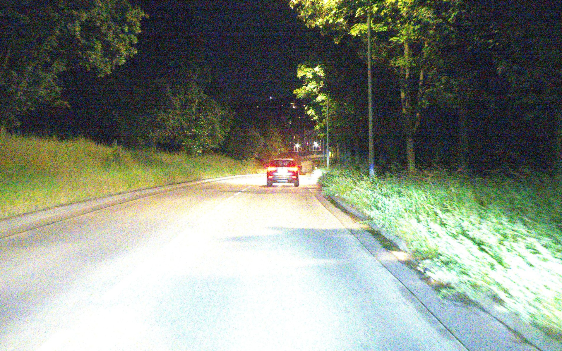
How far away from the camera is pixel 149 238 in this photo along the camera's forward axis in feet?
60.1

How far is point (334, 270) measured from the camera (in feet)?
44.3

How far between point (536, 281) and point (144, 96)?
50.4m

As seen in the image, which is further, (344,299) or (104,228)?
(104,228)

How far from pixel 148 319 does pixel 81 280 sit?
9.81 ft

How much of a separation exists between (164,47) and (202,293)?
1945 inches

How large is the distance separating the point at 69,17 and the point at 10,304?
672 inches

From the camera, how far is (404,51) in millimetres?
38632

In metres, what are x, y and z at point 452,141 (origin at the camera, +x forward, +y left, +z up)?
(64.34, -11.10, 1.97)

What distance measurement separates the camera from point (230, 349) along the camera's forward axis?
7.89 m

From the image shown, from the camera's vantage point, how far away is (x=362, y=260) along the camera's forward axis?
49.1ft

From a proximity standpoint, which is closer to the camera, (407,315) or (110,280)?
(407,315)

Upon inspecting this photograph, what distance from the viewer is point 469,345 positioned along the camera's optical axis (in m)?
8.26

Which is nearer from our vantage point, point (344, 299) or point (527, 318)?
point (527, 318)

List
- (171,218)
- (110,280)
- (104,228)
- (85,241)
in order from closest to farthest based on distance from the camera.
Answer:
1. (110,280)
2. (85,241)
3. (104,228)
4. (171,218)

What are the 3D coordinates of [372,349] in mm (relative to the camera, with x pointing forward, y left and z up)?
(8022, -745, -1410)

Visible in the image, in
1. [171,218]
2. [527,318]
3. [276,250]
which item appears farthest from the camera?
[171,218]

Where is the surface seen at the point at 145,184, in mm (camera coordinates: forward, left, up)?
(40073, 5344, -487)

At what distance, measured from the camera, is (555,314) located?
8049 mm

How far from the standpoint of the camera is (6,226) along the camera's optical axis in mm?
19648

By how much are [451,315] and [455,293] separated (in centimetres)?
89

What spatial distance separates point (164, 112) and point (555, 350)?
5195 cm

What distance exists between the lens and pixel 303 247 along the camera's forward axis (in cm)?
1690
